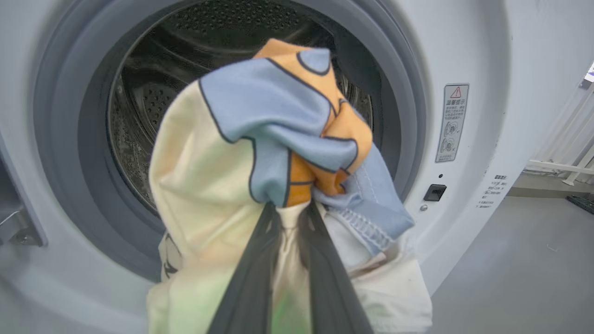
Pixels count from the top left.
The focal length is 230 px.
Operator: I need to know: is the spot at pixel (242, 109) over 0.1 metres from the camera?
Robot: no
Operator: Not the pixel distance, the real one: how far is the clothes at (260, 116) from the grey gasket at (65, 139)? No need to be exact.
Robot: approx. 0.17 metres
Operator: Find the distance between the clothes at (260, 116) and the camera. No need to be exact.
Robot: approx. 0.07 metres
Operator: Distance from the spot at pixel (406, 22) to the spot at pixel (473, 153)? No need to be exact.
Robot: approx. 0.16 metres
